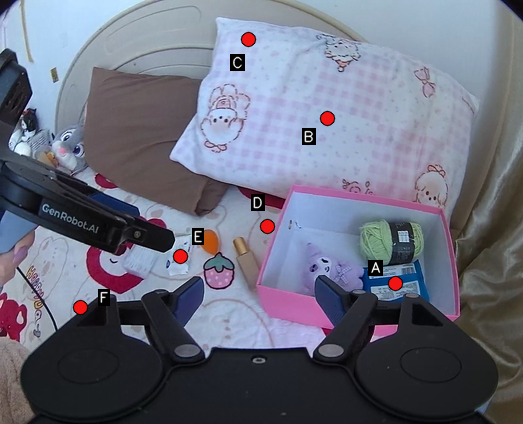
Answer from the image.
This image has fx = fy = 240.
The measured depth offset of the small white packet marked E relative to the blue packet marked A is 11 cm.
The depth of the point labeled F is 41 cm.
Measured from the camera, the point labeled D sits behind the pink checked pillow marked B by 7 cm.
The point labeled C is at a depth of 40 cm.
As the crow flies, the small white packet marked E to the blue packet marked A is 40 cm.
